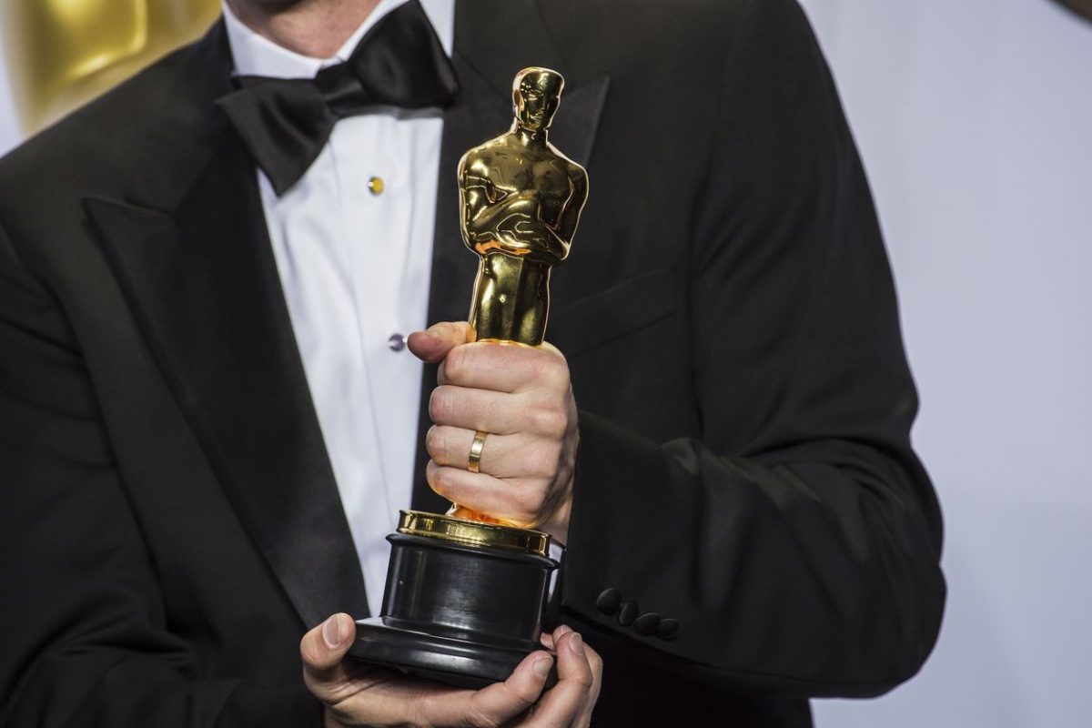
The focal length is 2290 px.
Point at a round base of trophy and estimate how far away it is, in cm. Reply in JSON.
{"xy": [459, 601], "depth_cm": 128.1}
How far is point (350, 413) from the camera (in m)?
1.66
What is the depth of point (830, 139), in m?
1.66
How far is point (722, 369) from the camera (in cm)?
159.9
